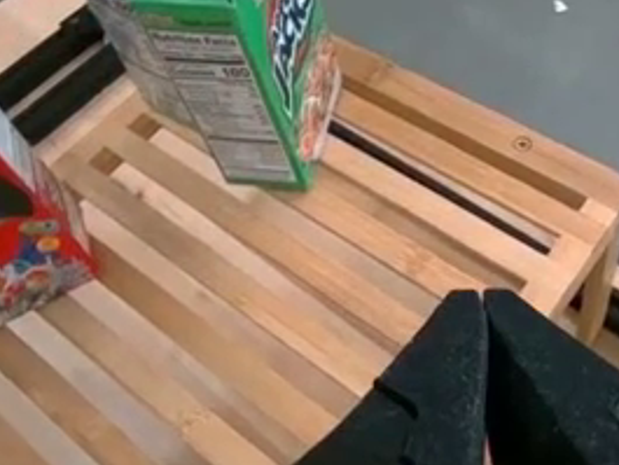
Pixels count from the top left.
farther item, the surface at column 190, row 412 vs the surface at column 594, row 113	The surface at column 594, row 113
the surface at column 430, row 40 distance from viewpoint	1.8 m
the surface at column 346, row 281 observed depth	0.3 m
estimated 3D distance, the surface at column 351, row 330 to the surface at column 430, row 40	1.6 m
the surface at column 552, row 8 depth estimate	1.8 m
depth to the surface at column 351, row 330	0.3 m
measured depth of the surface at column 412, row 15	1.9 m
